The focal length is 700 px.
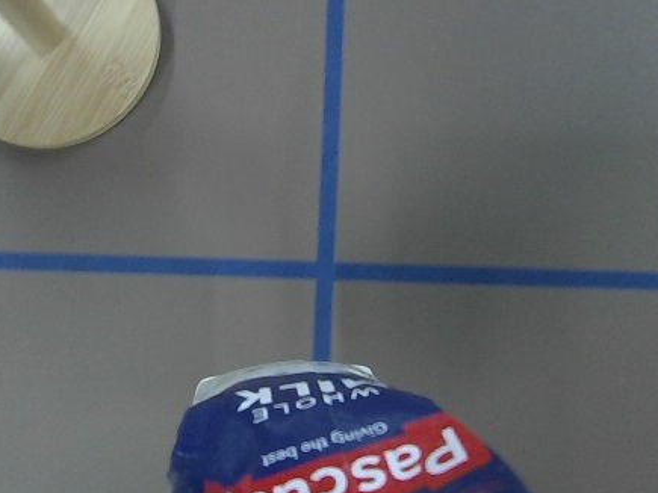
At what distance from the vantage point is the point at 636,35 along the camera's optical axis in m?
0.447

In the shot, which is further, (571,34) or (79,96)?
(571,34)

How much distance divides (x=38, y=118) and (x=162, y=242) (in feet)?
0.348

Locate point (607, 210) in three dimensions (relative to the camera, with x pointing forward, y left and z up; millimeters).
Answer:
(434, -167, 22)

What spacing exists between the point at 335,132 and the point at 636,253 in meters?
0.194

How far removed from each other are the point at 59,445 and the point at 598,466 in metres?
0.318

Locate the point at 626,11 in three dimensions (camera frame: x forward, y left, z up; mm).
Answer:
(447, -185, 147)

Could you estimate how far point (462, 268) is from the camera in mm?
425

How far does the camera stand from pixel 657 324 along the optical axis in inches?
16.92

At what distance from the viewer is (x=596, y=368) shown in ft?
1.400

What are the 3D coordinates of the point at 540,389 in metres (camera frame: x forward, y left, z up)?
(0.424, -0.124, -0.084)

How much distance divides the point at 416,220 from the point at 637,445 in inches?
7.26

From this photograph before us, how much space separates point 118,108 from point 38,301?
12.7 cm

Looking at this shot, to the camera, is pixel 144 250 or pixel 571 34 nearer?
pixel 144 250

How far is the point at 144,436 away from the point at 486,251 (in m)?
0.231

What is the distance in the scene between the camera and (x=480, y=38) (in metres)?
0.441

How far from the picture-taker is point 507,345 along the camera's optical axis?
0.424 metres

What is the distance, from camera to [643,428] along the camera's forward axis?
42.7cm

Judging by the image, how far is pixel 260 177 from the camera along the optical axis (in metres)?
0.427

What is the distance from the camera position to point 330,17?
435mm
